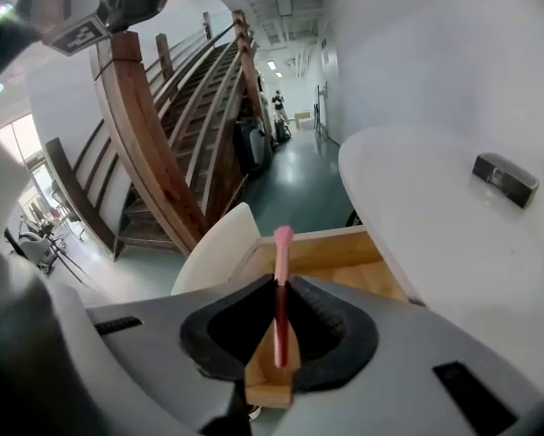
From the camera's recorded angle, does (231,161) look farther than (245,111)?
No

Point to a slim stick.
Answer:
(283, 252)

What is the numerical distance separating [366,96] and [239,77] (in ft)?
5.596

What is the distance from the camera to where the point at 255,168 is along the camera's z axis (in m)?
1.944

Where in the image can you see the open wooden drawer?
[323, 248]

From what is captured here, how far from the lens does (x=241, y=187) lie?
1.764 metres

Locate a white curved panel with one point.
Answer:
(217, 246)

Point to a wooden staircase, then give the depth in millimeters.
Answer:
[151, 140], 477 millimeters

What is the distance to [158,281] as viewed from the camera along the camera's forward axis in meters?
1.068

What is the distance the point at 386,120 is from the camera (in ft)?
2.720

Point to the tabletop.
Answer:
(435,242)

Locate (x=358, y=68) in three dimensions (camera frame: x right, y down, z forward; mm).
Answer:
(829, -1442, 935)

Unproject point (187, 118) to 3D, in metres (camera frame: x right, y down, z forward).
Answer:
(-0.504, -0.564, 0.723)

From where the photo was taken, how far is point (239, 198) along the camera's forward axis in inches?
67.82

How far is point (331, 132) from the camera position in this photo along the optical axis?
8.763 ft

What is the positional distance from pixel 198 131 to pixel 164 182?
121.3cm

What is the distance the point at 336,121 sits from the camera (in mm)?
2183

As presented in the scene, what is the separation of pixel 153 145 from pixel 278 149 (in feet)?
8.274

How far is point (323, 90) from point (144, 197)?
3536mm

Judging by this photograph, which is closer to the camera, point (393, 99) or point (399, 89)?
point (399, 89)

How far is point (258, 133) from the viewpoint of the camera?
5.987ft

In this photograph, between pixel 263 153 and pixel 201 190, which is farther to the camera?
pixel 263 153
